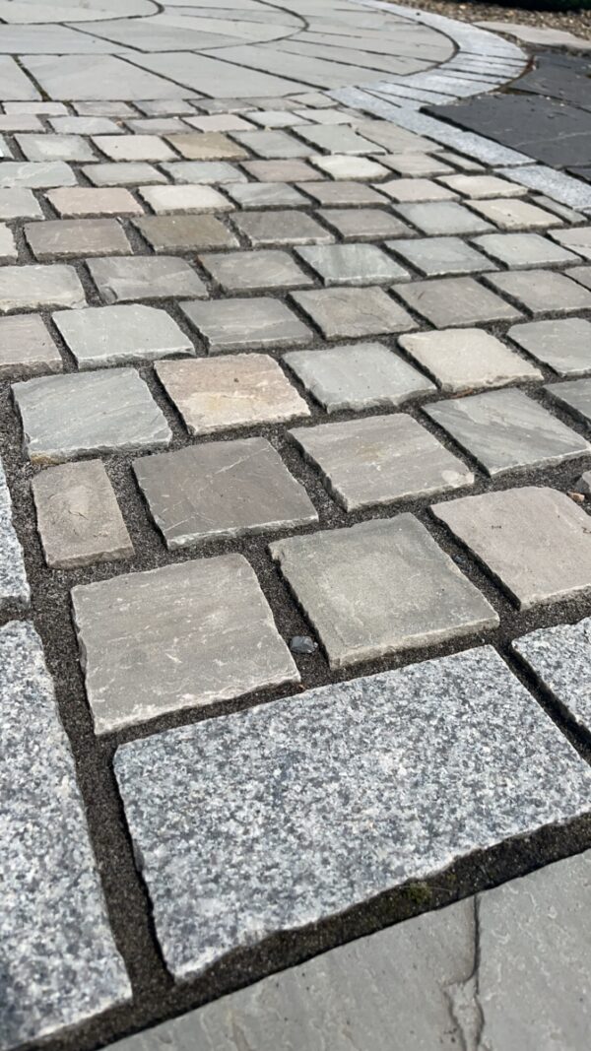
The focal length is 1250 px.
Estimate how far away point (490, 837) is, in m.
0.53
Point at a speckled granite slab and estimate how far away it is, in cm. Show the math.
Location: (338, 798)
Edge pixels: (140, 861), (557, 731)
Span in the image = √((557 - 140)² + (861 - 731)²) = 437 px
Real span ≈ 19.0 cm
Depth = focal length × real span / span in the image = 1250 × 19.0 / 437 = 54.3 cm
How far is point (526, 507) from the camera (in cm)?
71.8
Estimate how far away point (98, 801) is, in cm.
53.6
